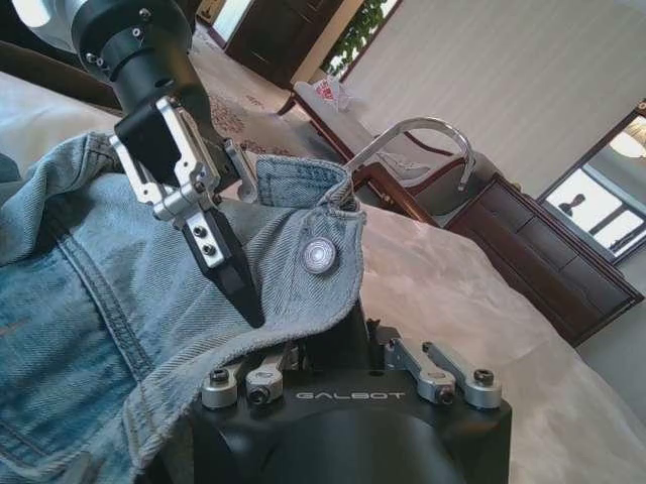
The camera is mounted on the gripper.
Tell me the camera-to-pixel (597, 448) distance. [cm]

70.7

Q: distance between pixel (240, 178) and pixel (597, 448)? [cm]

82.7

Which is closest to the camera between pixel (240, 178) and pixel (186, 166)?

pixel (186, 166)

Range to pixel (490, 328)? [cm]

77.5

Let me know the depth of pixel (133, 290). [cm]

22.1

